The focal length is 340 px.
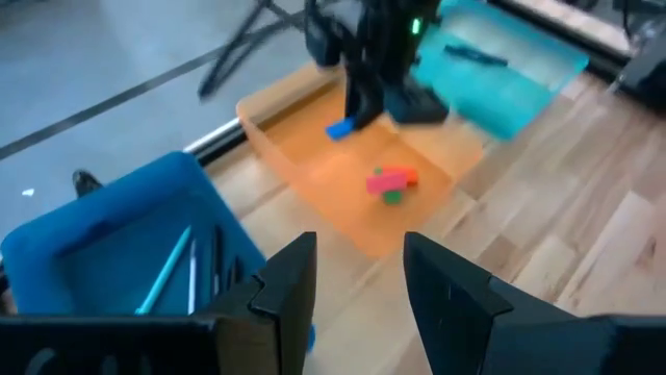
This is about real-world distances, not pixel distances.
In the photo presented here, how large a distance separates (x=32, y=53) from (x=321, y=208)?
7.516ft

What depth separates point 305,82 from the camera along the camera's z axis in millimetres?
482

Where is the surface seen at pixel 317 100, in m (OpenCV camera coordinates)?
(-0.027, -0.138, 0.515)

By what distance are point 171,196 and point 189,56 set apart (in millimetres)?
1758

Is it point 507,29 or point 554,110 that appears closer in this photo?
point 554,110

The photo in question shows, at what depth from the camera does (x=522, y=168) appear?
1.521 ft

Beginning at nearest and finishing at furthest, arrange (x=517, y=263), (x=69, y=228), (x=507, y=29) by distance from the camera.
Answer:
(x=69, y=228) < (x=517, y=263) < (x=507, y=29)

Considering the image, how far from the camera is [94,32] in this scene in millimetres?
1940

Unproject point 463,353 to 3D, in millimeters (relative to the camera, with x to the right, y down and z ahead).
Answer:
(27, 34, 70)

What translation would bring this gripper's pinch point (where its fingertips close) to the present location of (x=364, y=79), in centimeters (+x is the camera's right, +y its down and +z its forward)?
(1.9, -12.9, 22.5)

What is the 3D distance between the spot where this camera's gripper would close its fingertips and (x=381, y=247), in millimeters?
290

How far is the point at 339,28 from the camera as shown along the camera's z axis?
0.315 m

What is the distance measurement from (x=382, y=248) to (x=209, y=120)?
145.2 centimetres

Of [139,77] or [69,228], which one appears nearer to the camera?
[69,228]

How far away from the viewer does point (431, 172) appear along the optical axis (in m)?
0.453

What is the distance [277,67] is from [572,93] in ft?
5.149

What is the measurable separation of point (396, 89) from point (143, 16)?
233.8 cm

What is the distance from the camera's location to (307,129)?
19.00 inches

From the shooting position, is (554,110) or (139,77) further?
(139,77)

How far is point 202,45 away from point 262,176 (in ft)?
5.989

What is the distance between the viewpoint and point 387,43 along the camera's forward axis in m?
0.292

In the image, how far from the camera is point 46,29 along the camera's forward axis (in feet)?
6.354

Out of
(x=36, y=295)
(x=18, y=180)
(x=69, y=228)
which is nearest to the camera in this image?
(x=36, y=295)

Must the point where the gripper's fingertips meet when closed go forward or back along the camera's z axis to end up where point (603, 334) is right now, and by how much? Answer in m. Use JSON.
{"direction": "back", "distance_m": 0.071}

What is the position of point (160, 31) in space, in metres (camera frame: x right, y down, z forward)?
(-1.033, -0.939, 1.974)

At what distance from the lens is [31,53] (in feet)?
5.978

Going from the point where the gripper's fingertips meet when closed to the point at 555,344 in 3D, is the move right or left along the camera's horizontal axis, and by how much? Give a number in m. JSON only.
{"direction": "right", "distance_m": 0.020}
